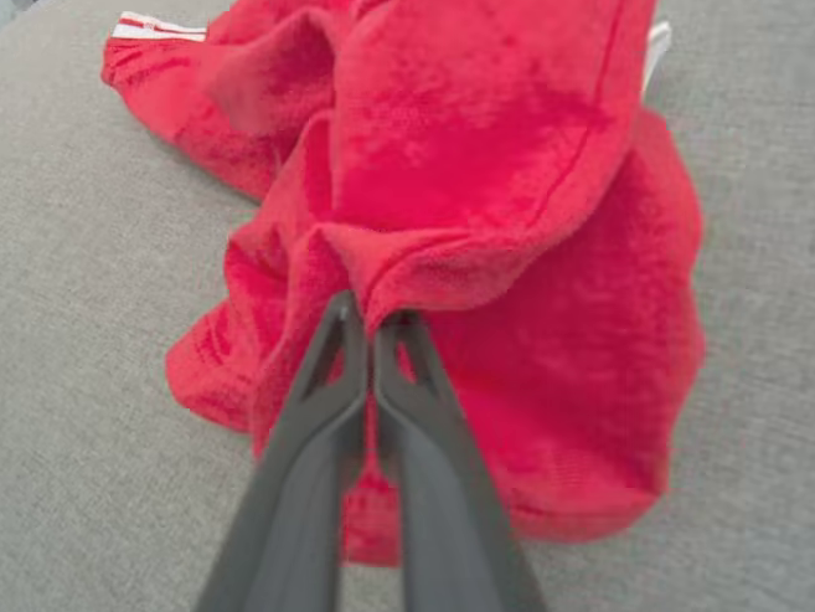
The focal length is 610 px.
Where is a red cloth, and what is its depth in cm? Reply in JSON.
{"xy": [401, 96], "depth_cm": 11.5}
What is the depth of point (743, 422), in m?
0.157
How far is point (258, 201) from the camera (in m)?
0.265
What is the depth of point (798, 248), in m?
0.178
